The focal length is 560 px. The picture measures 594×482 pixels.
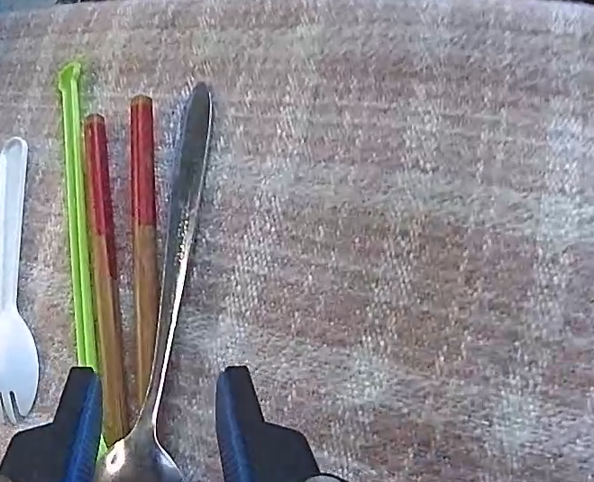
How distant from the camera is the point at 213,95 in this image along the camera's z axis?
0.581ft

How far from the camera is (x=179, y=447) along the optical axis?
0.483 ft

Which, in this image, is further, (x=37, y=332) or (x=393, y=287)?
(x=37, y=332)

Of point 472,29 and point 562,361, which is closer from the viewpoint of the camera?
point 562,361

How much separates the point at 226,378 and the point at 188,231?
0.060 meters

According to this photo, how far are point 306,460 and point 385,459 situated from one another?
0.145 feet

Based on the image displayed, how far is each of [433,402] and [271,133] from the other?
8.9 cm

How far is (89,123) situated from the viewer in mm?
182

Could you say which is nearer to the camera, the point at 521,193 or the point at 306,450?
the point at 306,450

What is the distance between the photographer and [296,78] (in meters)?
0.167

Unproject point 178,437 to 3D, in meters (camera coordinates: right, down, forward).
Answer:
(-0.032, 0.056, 0.148)

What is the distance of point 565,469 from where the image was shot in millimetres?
111

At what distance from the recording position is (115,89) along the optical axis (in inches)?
7.56

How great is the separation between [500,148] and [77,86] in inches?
5.95

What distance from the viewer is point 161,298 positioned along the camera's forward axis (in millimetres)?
157

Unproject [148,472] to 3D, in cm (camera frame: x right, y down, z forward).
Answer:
(-3.7, 6.1, 13.3)

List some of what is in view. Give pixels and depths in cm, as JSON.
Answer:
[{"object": "metal spoon", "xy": [155, 477], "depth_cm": 13.3}, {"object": "pink-grey woven towel", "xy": [470, 245], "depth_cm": 13.4}]

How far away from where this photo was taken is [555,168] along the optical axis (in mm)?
132
